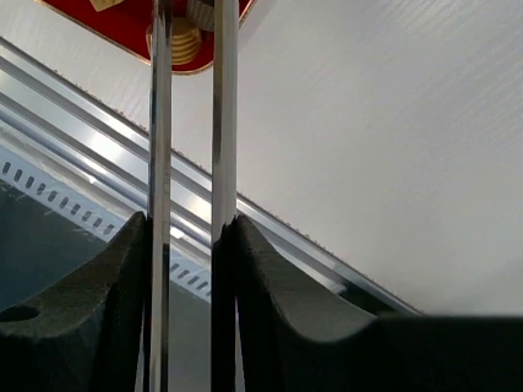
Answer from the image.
the aluminium rail at (52, 113) lateral offset from jaws (mm) = left 104
forward end effector travel left to the aluminium rail at (52, 113) (mm) = 165
